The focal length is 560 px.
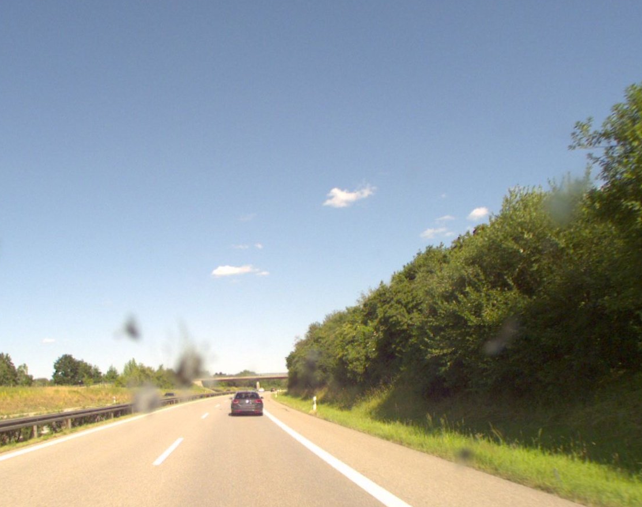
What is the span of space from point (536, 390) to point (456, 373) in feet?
15.3

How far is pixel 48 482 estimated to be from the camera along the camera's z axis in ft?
25.7

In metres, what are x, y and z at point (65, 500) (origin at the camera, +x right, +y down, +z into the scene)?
(-3.39, 3.19, 6.54)

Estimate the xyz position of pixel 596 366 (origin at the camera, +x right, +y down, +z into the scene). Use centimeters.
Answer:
(784, 341, 1778)

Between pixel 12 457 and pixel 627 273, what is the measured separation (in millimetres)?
13480

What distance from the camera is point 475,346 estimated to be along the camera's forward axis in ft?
62.8

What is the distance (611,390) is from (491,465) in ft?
21.9

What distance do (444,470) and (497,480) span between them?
1170 millimetres

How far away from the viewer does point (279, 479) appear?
8.75 m

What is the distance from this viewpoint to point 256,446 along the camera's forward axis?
13.8 metres

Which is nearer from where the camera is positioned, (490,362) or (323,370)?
(490,362)

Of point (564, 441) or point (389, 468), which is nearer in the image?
point (389, 468)

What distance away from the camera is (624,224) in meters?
12.5

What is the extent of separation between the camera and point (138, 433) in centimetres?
1733

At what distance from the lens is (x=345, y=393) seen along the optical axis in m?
42.2

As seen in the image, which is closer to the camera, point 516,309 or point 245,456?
point 245,456

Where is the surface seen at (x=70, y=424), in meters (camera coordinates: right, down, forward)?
(-10.06, 6.57, 20.33)

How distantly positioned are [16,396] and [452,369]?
52.3 m

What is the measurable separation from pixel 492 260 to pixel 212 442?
10.6m

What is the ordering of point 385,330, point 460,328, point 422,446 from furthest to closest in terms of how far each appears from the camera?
point 385,330
point 460,328
point 422,446

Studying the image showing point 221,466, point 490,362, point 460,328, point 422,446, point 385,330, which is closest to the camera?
point 221,466

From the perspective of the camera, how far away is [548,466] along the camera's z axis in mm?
9660

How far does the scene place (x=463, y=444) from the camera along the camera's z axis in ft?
42.7
